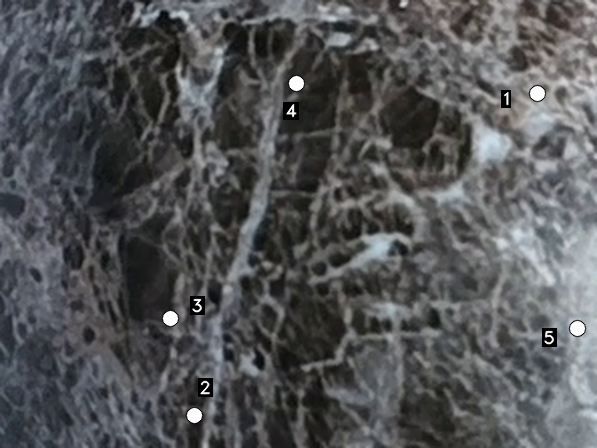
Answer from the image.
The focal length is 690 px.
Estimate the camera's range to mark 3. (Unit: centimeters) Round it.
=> 10
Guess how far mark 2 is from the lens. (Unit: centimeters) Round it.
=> 10
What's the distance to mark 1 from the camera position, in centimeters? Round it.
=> 9
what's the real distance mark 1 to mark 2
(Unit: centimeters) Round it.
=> 7
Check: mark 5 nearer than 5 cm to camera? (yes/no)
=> No.
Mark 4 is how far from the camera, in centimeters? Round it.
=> 10
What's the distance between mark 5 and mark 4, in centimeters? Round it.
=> 5
